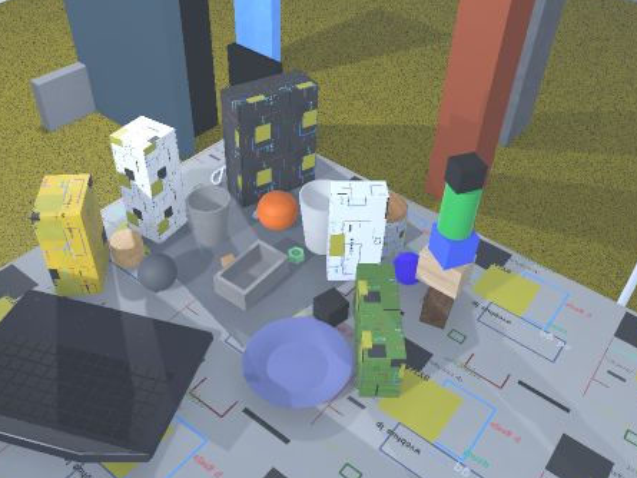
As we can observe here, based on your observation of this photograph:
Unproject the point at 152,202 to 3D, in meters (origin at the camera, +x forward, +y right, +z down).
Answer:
(1.060, -0.273, -0.061)

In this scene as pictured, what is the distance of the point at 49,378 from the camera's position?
2.974 ft

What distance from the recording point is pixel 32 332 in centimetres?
96.4

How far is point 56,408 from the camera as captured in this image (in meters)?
0.87

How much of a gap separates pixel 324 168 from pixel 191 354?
521 millimetres

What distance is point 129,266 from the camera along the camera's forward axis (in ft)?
3.54

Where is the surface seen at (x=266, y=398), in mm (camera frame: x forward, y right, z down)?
(882, -70, 219)

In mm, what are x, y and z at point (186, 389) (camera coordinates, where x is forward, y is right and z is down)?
(907, -184, 212)

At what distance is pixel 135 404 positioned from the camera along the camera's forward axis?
0.88 metres

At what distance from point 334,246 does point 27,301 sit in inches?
18.91

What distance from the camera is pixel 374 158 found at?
9.583ft

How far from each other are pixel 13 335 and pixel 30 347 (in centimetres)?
3.7

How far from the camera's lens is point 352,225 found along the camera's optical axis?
98.8 centimetres

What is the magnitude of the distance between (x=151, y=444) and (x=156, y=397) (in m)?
0.07

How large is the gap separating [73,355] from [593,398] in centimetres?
76.0

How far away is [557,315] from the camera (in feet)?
3.38

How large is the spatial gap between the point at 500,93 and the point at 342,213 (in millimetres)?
1649

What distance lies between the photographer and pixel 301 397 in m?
0.90
